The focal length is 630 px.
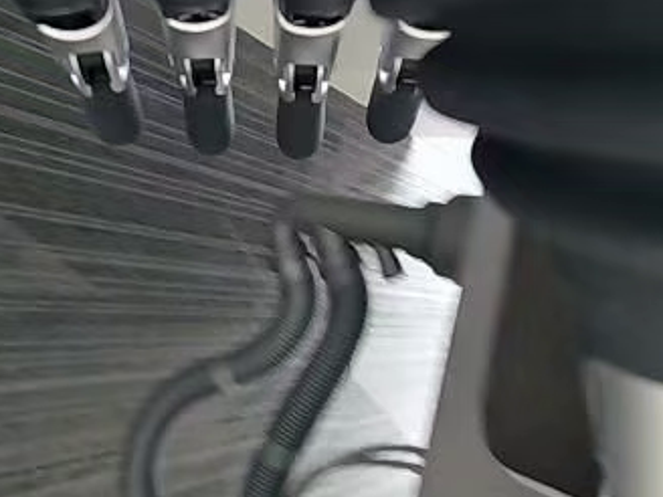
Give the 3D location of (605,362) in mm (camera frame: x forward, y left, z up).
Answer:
(93, -39, -16)

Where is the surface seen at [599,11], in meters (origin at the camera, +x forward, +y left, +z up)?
(0.060, -0.025, 0.023)

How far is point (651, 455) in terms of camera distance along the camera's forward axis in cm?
10.1

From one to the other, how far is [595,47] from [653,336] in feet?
0.135

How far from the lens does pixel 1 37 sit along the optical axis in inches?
24.42

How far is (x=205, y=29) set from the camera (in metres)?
0.146

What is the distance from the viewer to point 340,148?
104.1 centimetres

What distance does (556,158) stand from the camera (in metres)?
0.072

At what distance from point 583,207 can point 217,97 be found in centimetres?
11.7

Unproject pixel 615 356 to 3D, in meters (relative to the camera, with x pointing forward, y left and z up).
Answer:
(0.091, -0.040, -0.015)

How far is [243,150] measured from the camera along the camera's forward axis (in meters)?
0.880

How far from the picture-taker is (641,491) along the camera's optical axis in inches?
4.30

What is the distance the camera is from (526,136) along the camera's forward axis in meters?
0.073

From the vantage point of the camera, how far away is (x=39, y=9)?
0.105 m

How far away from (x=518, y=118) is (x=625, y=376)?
4.5 cm
